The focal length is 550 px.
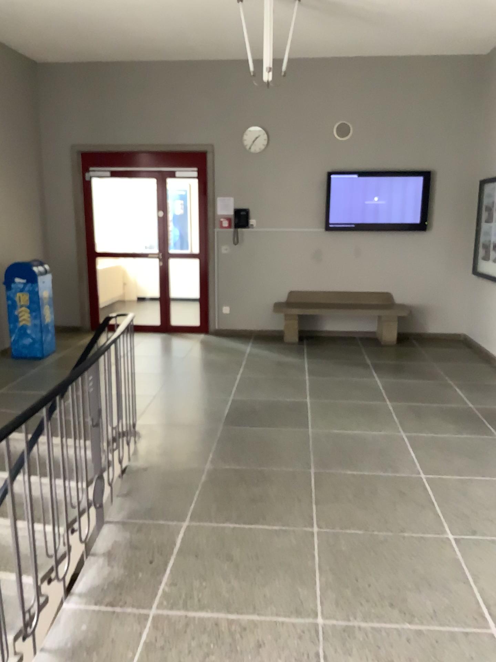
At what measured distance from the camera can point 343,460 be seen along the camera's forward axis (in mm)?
3676

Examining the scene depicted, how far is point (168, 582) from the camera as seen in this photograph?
8.10 ft

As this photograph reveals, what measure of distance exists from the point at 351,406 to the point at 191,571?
8.04 ft

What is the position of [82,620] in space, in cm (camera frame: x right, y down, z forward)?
(-66, 119, 222)

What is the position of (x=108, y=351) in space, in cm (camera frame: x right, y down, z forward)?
(-93, 19, 373)

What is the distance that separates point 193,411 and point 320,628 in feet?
8.43

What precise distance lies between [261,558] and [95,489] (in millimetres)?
917

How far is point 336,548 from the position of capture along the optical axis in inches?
107

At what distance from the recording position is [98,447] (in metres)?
2.94

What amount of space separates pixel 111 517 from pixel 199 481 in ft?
2.00

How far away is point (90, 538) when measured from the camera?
8.98ft

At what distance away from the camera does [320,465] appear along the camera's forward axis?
11.8 feet

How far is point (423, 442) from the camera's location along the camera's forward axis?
3.96m

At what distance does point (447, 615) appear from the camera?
2268mm

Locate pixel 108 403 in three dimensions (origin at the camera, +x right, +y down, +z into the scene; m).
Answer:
(-0.84, 0.48, 3.37)

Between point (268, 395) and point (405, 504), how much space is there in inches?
78.5

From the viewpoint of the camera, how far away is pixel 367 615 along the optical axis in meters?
2.26
